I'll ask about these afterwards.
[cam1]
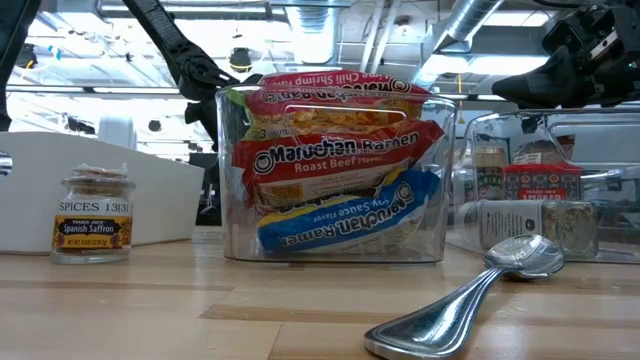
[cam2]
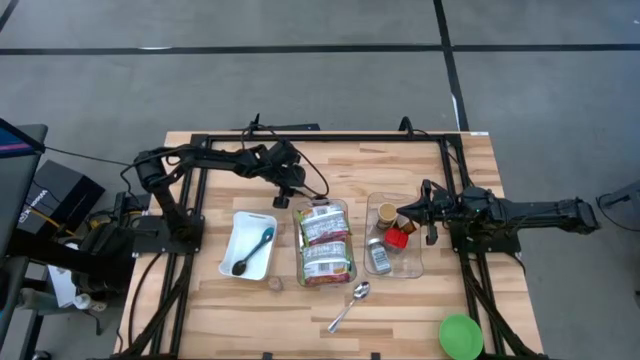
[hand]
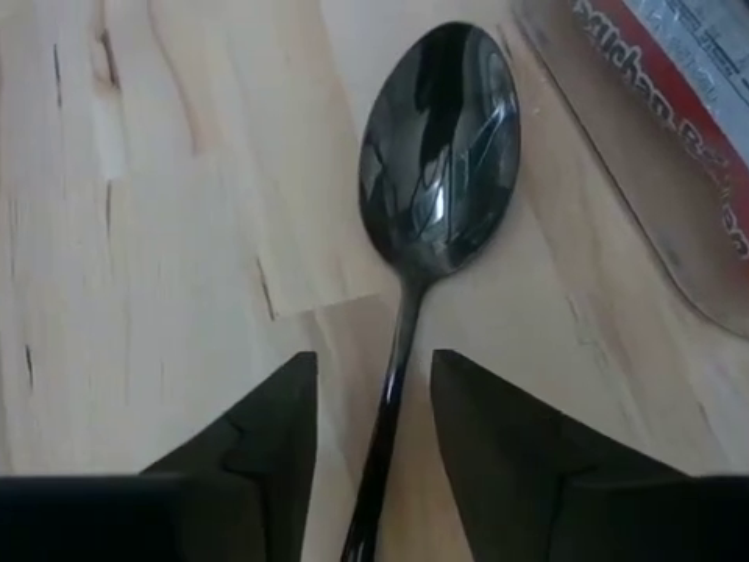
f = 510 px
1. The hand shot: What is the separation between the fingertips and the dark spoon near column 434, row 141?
roughly 6.5 centimeters
